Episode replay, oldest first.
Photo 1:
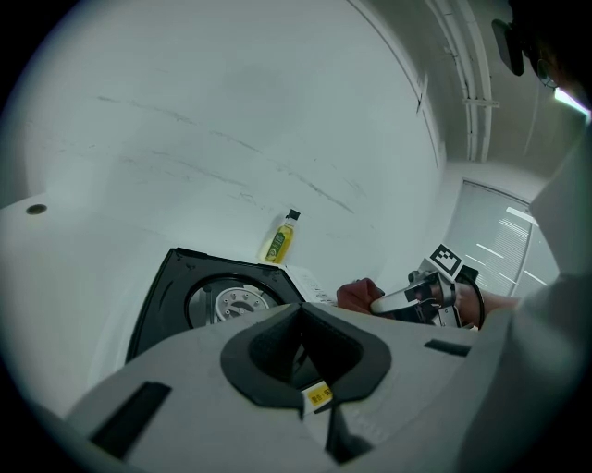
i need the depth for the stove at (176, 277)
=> Approx. 14.0 cm
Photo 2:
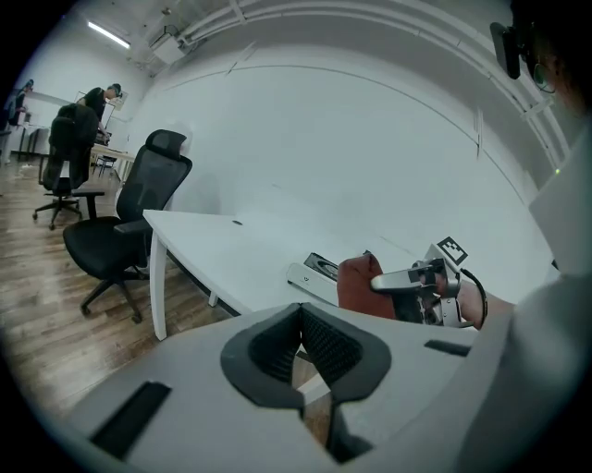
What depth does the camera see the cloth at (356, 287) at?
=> Approx. 20.1 cm
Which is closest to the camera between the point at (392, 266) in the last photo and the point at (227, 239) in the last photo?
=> The point at (227, 239) in the last photo
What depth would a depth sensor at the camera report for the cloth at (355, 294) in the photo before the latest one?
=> Approx. 22.2 cm
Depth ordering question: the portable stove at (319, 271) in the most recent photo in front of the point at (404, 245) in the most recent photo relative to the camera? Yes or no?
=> Yes
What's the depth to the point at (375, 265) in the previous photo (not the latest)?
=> Approx. 101.1 cm
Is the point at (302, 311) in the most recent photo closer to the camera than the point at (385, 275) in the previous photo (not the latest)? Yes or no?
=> Yes
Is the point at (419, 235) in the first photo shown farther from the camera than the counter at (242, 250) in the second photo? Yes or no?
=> Yes
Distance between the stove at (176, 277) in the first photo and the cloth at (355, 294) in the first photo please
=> Approx. 27.1 cm
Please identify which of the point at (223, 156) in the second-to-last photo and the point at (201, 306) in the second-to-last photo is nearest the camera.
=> The point at (201, 306) in the second-to-last photo
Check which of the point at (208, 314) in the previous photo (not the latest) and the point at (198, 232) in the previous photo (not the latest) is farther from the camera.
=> The point at (198, 232) in the previous photo (not the latest)
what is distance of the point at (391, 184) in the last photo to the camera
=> Approx. 70.1 cm
